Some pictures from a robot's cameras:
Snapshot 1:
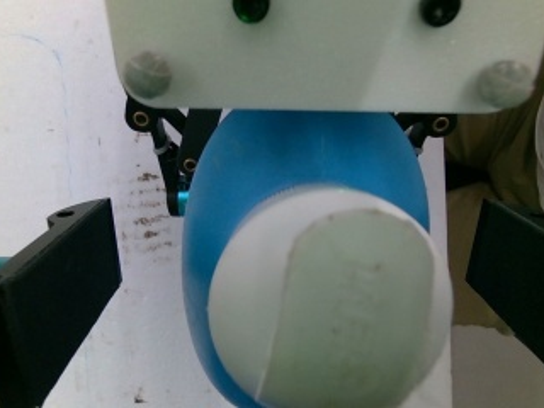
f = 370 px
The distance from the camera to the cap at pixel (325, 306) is 69 mm.
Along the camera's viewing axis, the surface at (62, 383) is 286 mm out.
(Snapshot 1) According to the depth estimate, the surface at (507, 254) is 88 mm from the camera.
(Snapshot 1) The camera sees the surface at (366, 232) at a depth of 68 mm.
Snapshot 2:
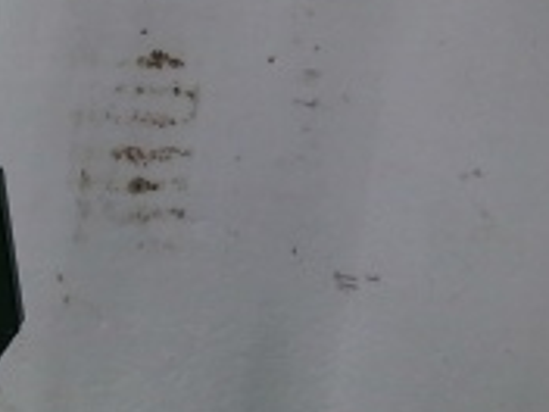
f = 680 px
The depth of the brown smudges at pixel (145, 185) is 241 mm.
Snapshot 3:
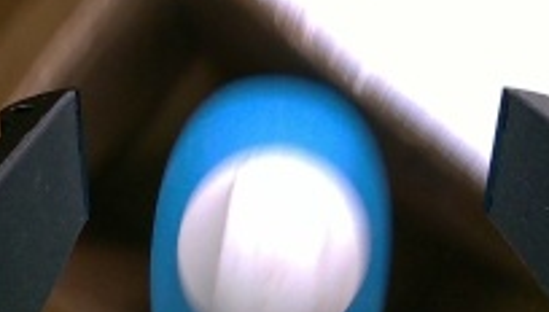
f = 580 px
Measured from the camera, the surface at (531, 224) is 99 mm away.
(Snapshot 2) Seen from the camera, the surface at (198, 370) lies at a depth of 243 mm.
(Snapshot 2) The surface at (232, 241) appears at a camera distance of 241 mm.
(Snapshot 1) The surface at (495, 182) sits 451 mm from the camera.
